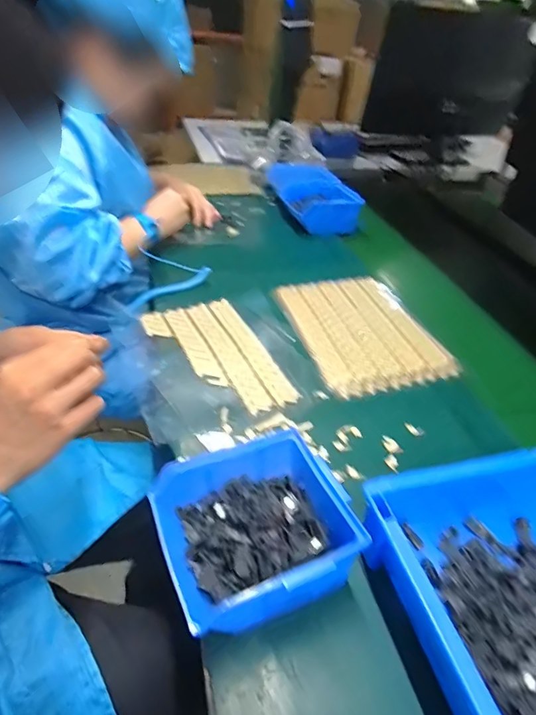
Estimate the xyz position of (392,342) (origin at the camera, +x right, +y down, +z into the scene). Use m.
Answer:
(0.169, -0.020, 0.637)

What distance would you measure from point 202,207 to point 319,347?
1.514ft

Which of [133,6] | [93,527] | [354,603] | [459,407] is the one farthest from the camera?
[133,6]

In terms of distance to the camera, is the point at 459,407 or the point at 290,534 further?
the point at 459,407

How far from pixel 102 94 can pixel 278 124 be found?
0.442 m

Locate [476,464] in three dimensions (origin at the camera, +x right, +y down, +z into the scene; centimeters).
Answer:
(17.0, 8.7, 38.2)

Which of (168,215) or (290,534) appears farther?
(168,215)

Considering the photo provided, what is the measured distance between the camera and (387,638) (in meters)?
0.353

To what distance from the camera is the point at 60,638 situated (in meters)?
0.484

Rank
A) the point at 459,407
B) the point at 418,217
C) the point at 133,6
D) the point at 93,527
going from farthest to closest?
1. the point at 418,217
2. the point at 133,6
3. the point at 93,527
4. the point at 459,407

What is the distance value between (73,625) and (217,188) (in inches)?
36.21

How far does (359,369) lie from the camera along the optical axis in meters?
0.590

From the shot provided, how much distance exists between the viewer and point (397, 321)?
0.680 metres

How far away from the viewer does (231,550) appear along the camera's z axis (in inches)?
13.98

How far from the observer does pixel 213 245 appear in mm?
877

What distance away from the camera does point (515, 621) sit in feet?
1.075

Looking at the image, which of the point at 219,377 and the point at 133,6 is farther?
the point at 133,6

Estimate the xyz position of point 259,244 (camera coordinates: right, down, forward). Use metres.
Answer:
(-0.016, -0.217, 0.897)

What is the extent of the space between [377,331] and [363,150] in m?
1.022

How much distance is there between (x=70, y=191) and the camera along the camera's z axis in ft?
2.157

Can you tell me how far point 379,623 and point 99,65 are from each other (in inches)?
32.58

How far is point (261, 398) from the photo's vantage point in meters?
0.537

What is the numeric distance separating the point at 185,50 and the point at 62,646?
850mm
